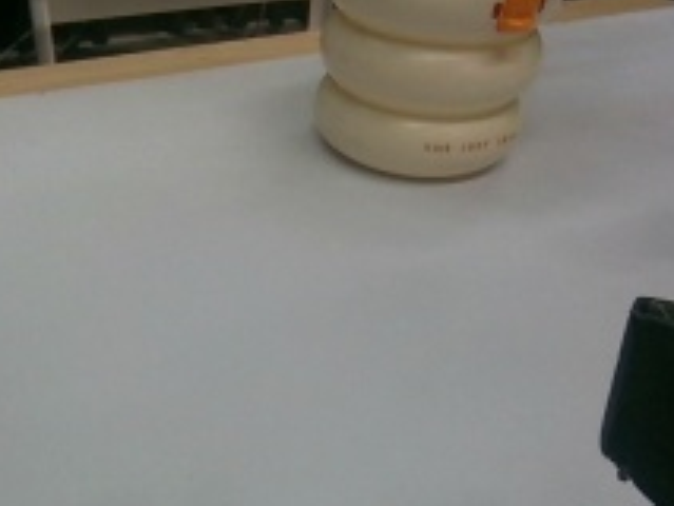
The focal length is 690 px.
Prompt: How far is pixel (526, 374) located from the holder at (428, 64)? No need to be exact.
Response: 0.14m

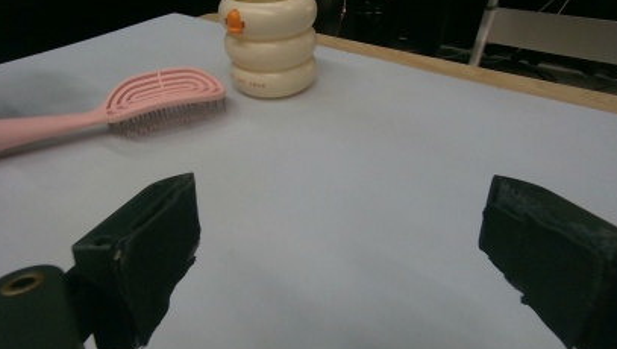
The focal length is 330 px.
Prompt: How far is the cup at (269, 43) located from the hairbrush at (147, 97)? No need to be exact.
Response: 0.13m

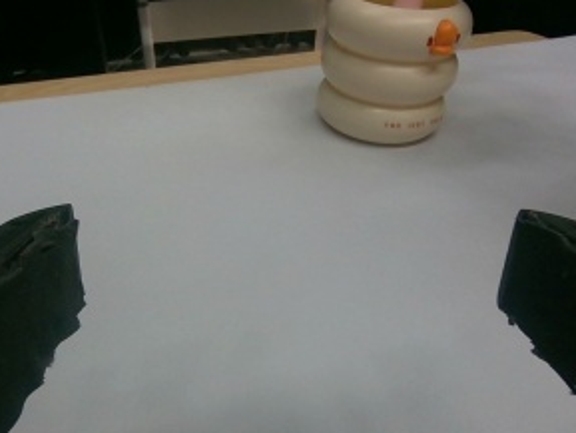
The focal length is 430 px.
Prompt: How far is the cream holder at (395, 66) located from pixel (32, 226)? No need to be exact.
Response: 0.28m

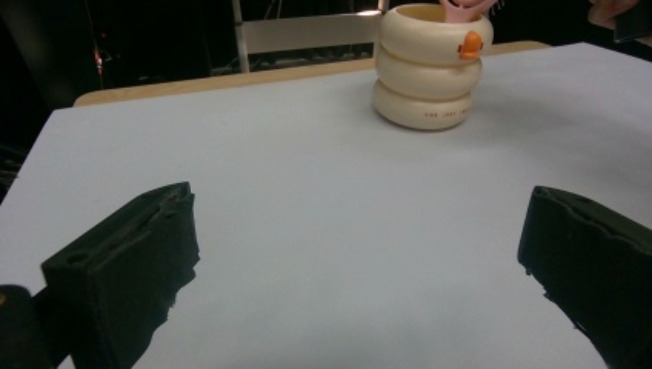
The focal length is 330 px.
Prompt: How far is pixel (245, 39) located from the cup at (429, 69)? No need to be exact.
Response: 1.54m

